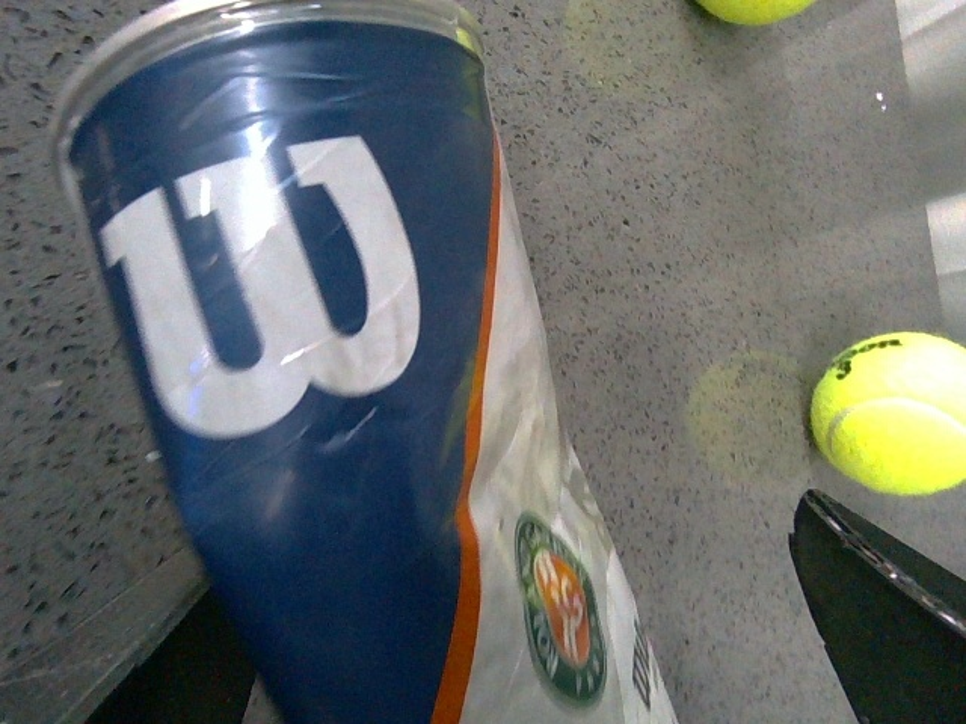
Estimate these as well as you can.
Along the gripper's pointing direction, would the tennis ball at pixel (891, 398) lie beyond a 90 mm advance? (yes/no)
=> Yes.
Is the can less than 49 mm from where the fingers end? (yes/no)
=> No.
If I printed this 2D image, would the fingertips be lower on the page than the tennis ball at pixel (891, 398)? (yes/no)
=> Yes.
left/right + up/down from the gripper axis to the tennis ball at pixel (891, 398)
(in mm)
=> It's 149 mm right and 55 mm down.
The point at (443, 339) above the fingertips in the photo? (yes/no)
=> Yes.
